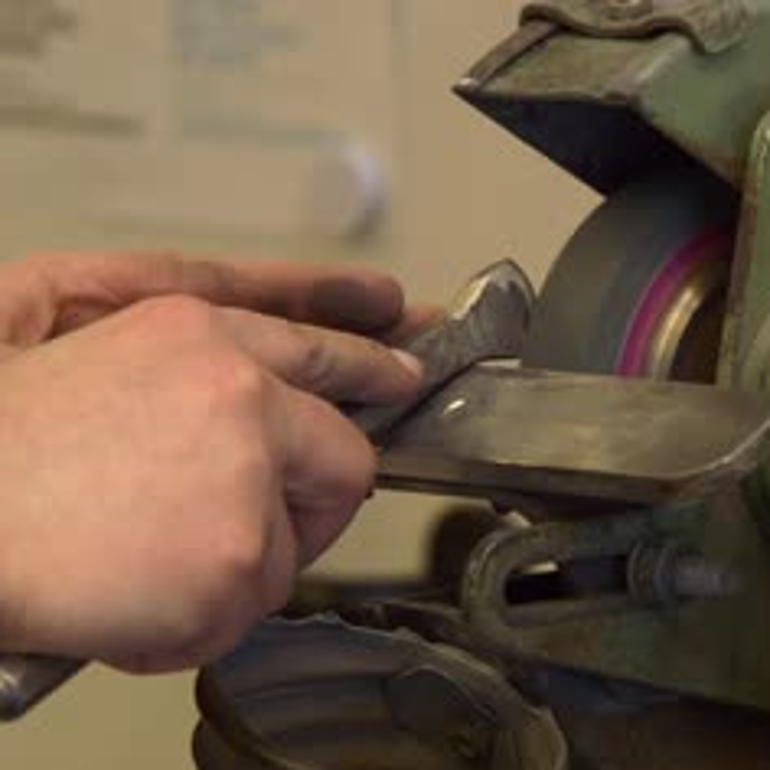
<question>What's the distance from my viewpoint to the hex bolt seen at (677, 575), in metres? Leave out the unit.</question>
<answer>1.164</answer>
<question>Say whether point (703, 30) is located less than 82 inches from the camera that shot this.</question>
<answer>Yes</answer>
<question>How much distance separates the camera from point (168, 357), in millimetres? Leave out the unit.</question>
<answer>1032</answer>
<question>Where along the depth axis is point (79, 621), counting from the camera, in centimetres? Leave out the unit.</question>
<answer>99.2</answer>
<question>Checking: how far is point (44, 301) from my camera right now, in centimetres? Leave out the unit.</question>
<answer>122.1</answer>
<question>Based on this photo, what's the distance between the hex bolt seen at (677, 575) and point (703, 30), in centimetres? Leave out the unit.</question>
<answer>20.5</answer>
